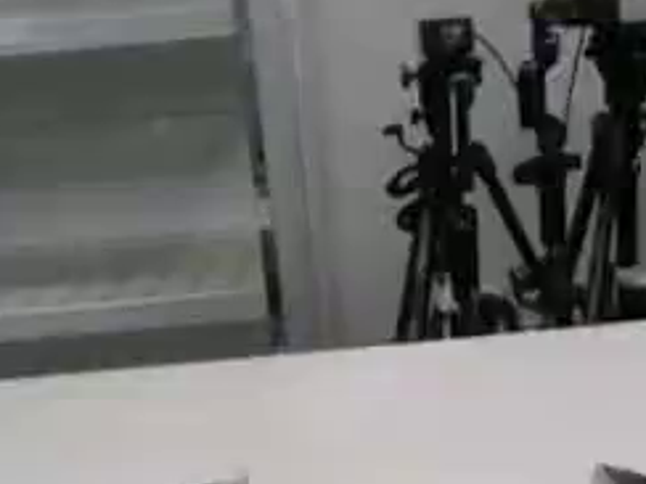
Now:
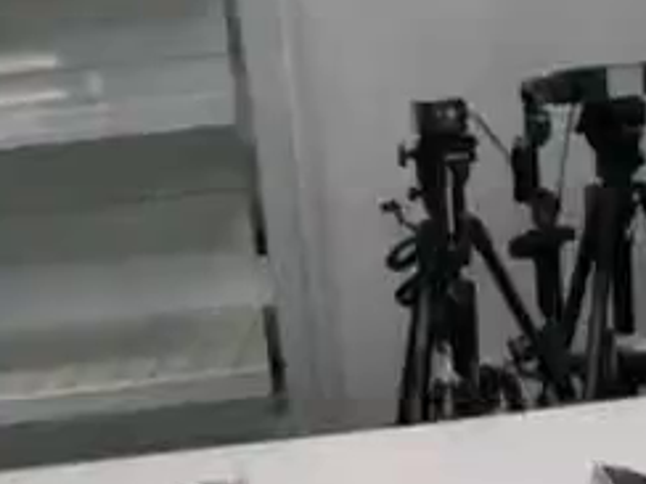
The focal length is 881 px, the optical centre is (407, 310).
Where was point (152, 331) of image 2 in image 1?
[147, 252]
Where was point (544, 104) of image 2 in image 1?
[552, 26]
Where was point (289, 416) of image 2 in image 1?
[285, 337]
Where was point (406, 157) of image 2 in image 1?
[409, 78]
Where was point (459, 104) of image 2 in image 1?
[466, 23]
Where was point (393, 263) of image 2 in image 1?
[393, 190]
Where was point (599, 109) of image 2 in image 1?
[610, 34]
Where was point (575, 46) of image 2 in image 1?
out of view
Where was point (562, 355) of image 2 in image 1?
[564, 286]
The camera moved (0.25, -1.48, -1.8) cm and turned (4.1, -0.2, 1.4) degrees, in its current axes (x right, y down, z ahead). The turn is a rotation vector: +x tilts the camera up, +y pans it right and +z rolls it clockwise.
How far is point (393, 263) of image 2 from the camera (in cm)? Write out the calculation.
Same point in image 1: (393, 190)
Lens distortion: small
With the camera's turn undone = (393, 190) rotated by (-4.1, 0.2, -1.4) degrees = (394, 254)
Shift in y = 254 − 263 = -9 px, too small to triangulate
Depth ≈ 144.8 cm
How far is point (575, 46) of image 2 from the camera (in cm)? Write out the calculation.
Same point in image 1: out of view, so can't triangulate
Depth ≈ 170.1 cm
